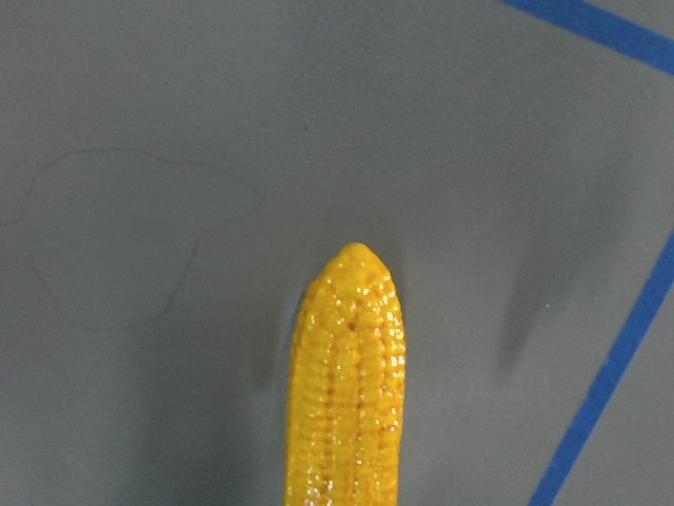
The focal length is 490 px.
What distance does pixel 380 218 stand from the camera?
17.5cm

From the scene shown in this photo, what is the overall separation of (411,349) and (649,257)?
9.5 cm

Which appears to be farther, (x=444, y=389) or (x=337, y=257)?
(x=444, y=389)

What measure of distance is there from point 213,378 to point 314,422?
5.5cm

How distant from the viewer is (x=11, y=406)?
0.191 meters

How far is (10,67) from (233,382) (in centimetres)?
13.4

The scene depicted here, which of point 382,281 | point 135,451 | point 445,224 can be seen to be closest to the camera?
point 382,281

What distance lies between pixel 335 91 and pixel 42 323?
0.452 feet

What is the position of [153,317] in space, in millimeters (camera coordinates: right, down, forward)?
(-69, 25, 183)

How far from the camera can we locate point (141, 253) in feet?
0.578

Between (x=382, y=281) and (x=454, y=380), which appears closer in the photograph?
(x=382, y=281)

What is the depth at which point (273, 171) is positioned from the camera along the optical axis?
170 millimetres

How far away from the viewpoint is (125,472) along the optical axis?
0.655 ft

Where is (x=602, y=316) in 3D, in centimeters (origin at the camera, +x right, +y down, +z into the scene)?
(10.2, 2.5, 18.7)

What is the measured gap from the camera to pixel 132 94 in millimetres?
163

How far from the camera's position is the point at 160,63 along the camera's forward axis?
16.1 centimetres

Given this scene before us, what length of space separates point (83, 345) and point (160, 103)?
0.313ft

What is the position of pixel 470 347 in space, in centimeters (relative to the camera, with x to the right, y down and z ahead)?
(5.2, 3.7, 18.9)

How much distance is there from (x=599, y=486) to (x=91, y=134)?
9.63 inches

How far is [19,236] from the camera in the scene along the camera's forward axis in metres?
0.174

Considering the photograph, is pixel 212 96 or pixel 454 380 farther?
pixel 454 380

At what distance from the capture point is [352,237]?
0.177 m

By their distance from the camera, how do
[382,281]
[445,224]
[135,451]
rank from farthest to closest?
1. [135,451]
2. [445,224]
3. [382,281]
